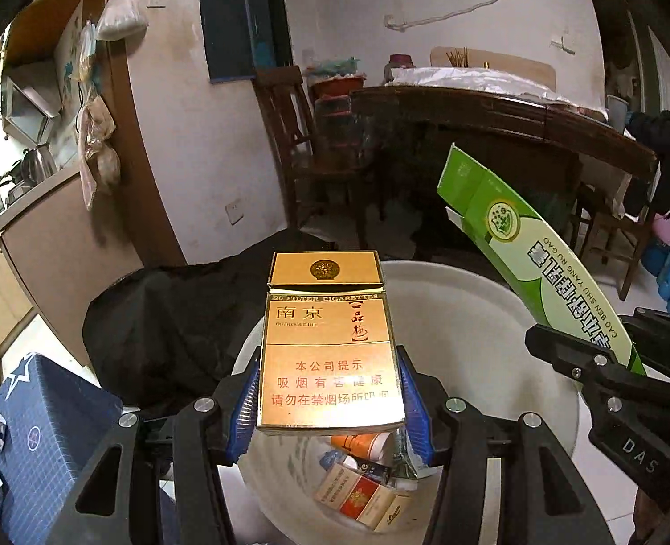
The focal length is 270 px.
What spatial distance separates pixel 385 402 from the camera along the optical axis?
92 millimetres

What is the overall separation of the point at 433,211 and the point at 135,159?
1.174 meters

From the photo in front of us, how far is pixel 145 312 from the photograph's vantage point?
619 millimetres

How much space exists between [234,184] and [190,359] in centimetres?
73.9

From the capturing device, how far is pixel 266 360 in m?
0.102

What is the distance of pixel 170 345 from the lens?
2.142 ft

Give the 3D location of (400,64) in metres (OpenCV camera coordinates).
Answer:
(0.371, -1.157, 1.168)

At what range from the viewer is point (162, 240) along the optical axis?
832 millimetres

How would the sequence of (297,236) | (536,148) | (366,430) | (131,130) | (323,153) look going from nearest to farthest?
(366,430) < (536,148) < (131,130) < (297,236) < (323,153)

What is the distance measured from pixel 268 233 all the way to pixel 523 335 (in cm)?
129.3

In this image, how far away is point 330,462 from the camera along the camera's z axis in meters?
0.281

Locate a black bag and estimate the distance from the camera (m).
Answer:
[173,328], 0.659 m

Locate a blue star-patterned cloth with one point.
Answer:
(48, 427)

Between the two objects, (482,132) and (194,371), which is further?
(194,371)

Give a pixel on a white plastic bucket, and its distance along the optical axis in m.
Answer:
[485,332], 0.230 m

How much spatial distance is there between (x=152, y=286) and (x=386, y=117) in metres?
0.750

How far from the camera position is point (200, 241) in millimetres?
957

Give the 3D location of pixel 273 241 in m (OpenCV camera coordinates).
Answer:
(-0.258, -0.129, 1.133)

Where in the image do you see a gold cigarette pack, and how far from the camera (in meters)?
[327,346], 0.107 meters

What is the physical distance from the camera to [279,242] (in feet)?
3.679

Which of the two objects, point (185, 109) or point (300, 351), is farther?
point (185, 109)
